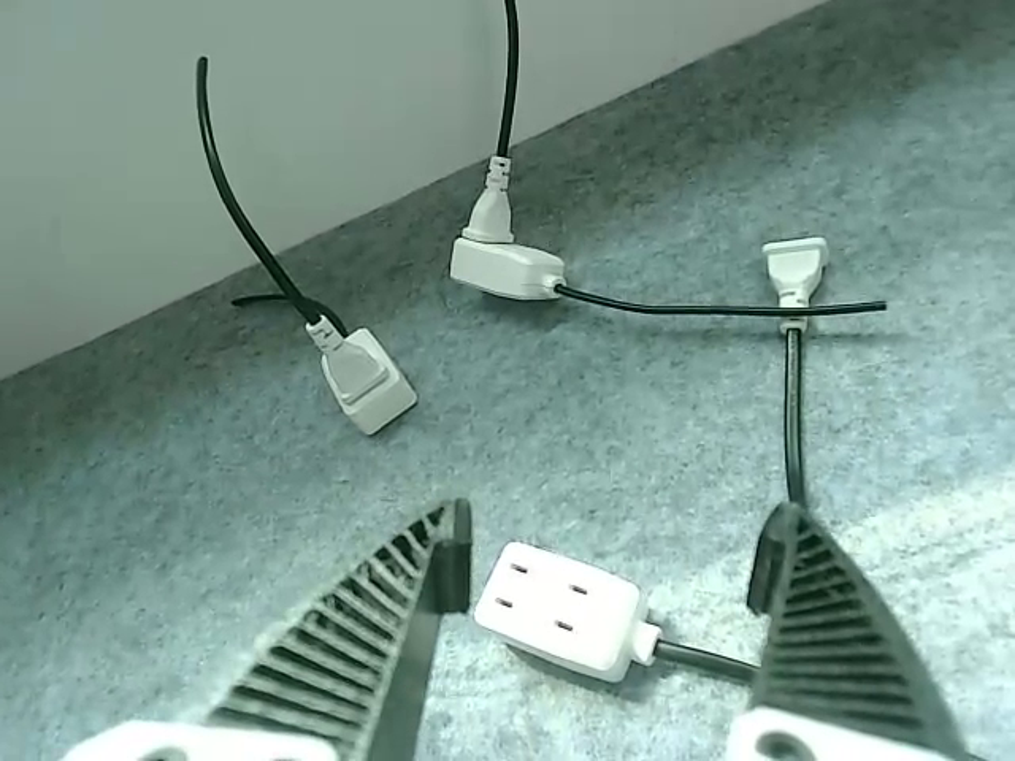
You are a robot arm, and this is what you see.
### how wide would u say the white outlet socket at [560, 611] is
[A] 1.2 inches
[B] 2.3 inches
A

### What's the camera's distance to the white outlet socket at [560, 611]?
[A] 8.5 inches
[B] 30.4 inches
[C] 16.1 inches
A

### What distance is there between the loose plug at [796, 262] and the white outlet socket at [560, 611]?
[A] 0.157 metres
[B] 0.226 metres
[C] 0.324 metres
A

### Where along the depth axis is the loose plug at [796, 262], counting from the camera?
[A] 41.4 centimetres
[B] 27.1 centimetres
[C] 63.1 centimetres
B

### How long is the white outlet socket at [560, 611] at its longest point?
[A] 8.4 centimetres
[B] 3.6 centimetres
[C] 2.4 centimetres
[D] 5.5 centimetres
D

